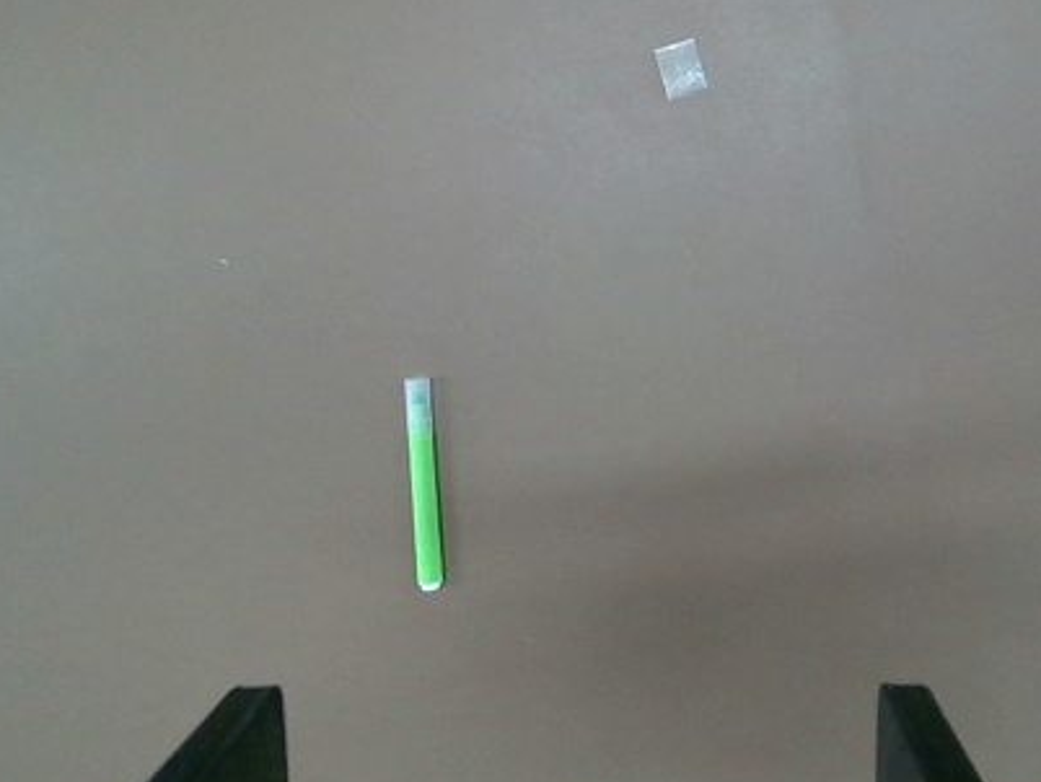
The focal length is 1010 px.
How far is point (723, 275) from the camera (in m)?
0.589
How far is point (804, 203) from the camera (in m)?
0.581
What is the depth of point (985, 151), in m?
0.568
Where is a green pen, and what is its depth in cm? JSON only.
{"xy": [418, 392], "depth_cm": 61.2}
